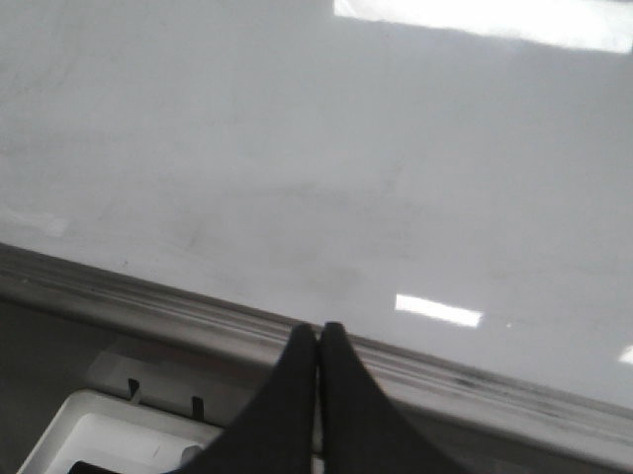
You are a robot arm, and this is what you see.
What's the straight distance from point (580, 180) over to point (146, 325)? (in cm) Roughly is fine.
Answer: 17 centimeters.
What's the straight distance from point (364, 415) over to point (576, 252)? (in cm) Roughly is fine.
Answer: 13 centimeters.
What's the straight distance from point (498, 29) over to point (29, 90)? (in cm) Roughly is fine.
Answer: 18 centimeters.
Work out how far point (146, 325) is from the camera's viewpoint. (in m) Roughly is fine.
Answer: 0.18 meters.
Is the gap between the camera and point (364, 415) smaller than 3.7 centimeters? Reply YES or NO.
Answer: NO.
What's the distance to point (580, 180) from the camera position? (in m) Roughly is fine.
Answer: 0.17 meters.
